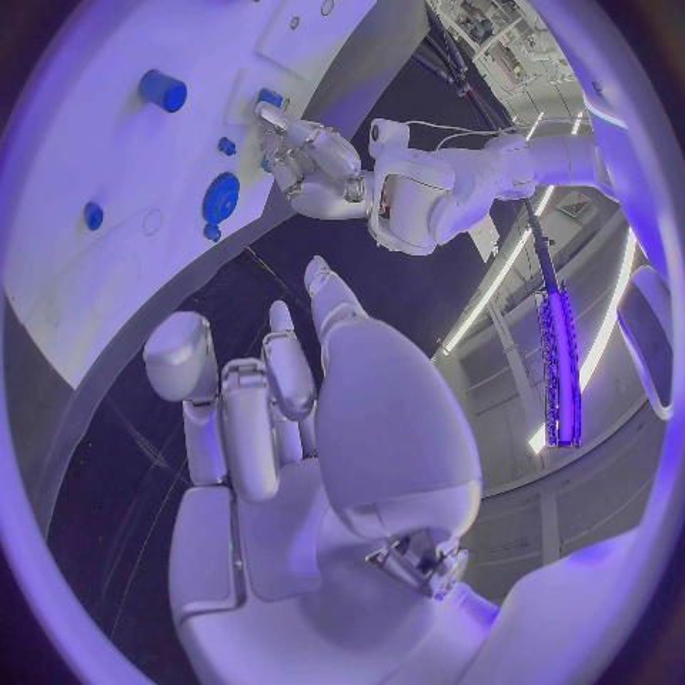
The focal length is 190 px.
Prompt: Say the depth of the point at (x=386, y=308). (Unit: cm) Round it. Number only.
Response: 108

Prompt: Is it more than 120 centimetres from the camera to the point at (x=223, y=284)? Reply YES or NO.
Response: NO

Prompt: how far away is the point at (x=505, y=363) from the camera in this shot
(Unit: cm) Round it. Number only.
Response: 215

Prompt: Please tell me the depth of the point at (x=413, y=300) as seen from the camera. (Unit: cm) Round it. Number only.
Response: 106

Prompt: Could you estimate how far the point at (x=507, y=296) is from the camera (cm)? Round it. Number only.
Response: 233

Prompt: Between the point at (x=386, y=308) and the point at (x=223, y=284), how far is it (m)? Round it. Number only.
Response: 0.86

